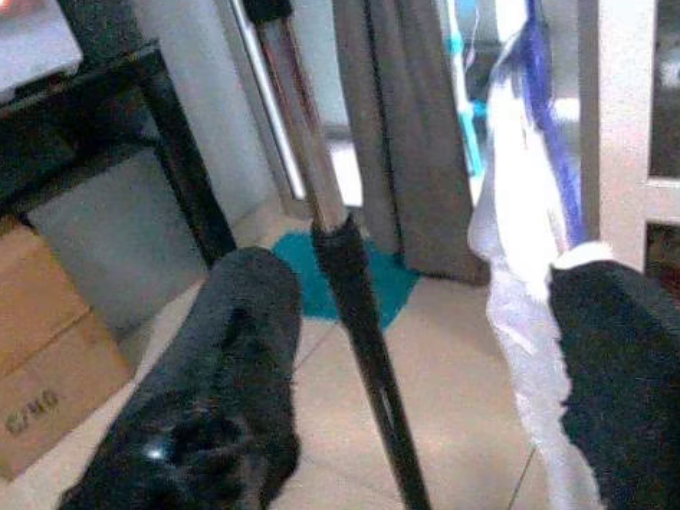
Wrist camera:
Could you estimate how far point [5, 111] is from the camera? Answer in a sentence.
It's 109.3 cm away.
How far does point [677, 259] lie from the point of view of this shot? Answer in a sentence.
It's about 81.0 cm away.
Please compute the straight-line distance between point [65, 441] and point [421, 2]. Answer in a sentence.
I'd say 111.8 cm.
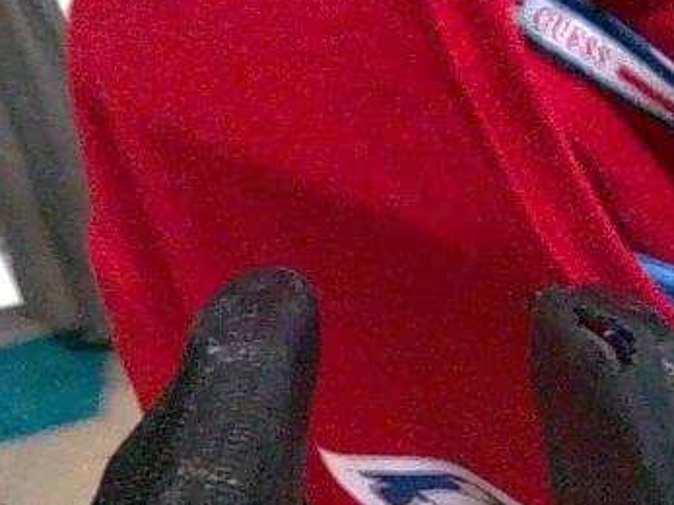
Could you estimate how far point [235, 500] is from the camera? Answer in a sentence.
It's 6.0 cm away.
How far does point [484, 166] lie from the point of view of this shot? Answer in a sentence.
It's about 12.8 cm away.
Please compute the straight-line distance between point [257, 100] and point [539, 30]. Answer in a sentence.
I'd say 5.4 cm.
